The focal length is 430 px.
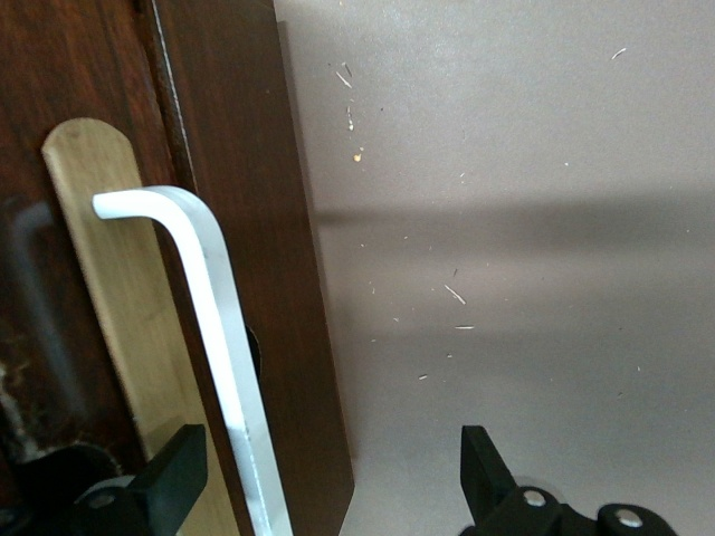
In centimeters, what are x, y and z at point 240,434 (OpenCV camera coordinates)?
(-3.7, 5.0, 13.3)

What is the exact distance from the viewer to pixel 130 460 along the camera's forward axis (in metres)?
0.132

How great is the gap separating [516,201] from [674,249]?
8.6cm

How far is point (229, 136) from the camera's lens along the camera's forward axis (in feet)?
0.612

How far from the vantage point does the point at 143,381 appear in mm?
136

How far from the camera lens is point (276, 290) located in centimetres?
22.2

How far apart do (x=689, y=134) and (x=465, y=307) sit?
5.68 inches

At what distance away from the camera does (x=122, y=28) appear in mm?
135

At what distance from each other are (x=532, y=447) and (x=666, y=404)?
3.31 inches

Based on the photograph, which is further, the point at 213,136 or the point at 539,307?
the point at 539,307

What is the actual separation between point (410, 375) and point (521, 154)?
0.157 meters

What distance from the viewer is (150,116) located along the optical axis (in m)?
0.145

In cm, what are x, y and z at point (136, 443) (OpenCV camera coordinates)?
(-7.0, 5.4, 13.5)

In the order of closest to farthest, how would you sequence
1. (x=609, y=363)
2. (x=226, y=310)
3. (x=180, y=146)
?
(x=226, y=310)
(x=180, y=146)
(x=609, y=363)

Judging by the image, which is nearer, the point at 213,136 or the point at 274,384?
the point at 213,136

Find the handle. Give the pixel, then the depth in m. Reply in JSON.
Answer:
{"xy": [212, 313], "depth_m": 0.122}

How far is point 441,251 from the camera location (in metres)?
0.262

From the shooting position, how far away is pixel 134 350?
0.436 feet
